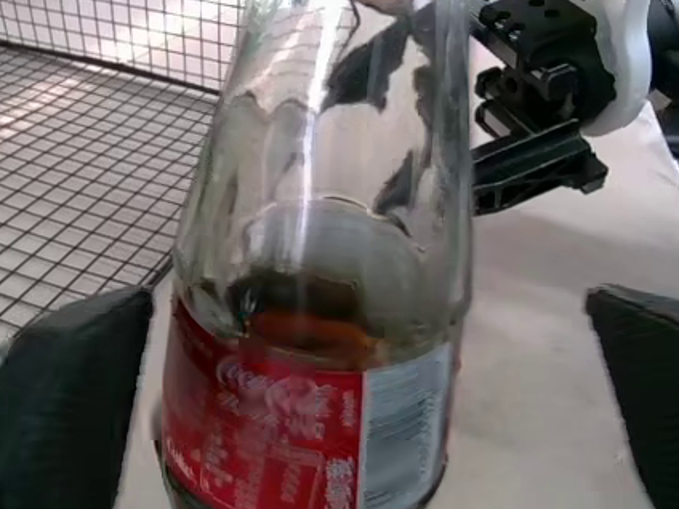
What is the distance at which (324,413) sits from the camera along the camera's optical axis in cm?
9.1

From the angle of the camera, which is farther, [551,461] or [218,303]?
[551,461]

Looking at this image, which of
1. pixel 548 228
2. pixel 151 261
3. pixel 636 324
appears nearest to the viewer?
pixel 636 324

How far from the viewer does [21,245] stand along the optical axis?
26.2cm

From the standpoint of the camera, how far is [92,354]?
0.078m

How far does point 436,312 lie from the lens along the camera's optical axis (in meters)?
0.095

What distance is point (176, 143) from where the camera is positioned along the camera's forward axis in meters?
0.357

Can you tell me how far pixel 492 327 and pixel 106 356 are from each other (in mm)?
197

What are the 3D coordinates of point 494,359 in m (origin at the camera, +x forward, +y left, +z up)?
(0.244, -0.059, -0.040)

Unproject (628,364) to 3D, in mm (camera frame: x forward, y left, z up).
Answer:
(88, -40, -15)

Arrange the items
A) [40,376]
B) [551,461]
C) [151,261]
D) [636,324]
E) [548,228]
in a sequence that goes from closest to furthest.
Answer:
[40,376], [636,324], [551,461], [151,261], [548,228]

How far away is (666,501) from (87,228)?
254 millimetres

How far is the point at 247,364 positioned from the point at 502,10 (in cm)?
20.2

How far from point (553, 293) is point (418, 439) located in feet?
0.654

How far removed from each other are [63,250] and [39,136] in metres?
0.112

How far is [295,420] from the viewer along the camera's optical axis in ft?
0.300

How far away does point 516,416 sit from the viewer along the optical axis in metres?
0.223

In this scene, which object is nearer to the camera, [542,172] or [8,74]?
[542,172]

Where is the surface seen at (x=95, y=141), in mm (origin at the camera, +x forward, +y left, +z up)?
(345, 135, 62)

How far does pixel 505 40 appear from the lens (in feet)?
0.787

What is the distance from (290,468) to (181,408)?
2.1 cm

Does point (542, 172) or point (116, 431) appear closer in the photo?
point (116, 431)

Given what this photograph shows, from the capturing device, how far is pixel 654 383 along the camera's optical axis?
8.3cm
